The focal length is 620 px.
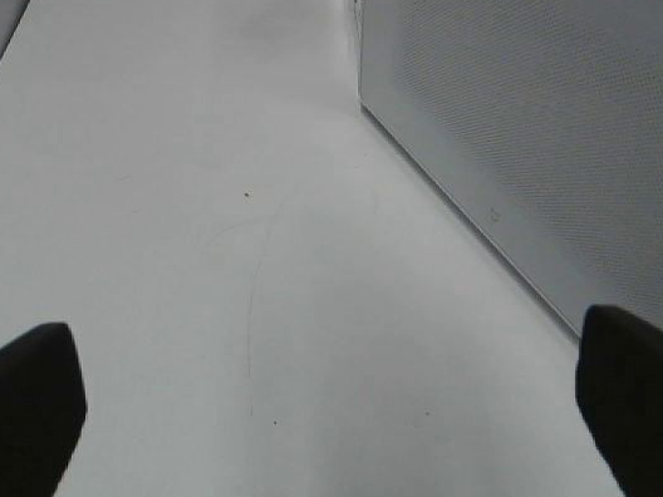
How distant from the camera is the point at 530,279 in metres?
0.43

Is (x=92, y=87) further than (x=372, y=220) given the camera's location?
Yes

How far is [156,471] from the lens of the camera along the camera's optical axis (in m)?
0.36

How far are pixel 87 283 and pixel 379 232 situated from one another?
8.41 inches

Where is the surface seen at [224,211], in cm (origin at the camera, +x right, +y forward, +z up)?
(-8.4, 48.2, 2.9)

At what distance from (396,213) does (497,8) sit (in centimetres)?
17.5

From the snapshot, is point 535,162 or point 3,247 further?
point 3,247

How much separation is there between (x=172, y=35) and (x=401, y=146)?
281mm

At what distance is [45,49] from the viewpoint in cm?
61.9

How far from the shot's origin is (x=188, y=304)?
43.0 cm

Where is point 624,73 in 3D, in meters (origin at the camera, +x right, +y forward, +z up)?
(0.138, 0.290, 0.082)

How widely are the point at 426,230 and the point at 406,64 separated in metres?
0.13

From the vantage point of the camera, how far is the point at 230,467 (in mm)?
362

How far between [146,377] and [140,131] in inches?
9.45

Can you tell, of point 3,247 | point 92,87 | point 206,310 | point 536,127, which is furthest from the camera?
point 92,87

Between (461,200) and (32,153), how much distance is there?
1.179 feet

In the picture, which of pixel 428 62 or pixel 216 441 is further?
pixel 428 62

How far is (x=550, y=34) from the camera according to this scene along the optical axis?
321 mm

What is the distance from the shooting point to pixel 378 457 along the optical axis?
0.36m

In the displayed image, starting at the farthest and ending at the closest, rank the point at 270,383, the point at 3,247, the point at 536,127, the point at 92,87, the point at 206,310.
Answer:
the point at 92,87
the point at 3,247
the point at 206,310
the point at 270,383
the point at 536,127

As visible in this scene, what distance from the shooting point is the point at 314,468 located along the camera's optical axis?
1.183 ft

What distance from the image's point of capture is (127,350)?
1.340 ft

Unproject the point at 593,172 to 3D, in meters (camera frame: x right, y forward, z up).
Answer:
(0.140, 0.333, 0.041)
